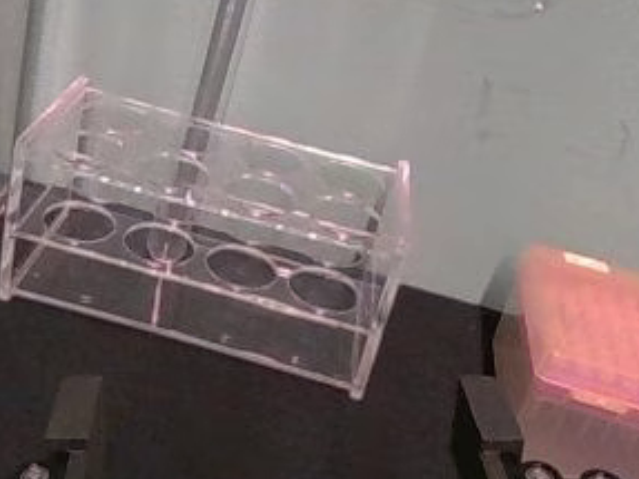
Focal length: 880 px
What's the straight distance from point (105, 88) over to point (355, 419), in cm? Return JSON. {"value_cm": 19.2}
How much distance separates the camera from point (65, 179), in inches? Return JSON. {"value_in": 15.9}
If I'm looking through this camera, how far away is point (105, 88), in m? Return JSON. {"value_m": 0.411}
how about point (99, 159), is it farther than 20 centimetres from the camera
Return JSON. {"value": true}
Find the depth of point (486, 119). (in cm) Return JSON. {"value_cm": 39.9}
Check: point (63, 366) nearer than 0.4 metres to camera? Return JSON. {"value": true}
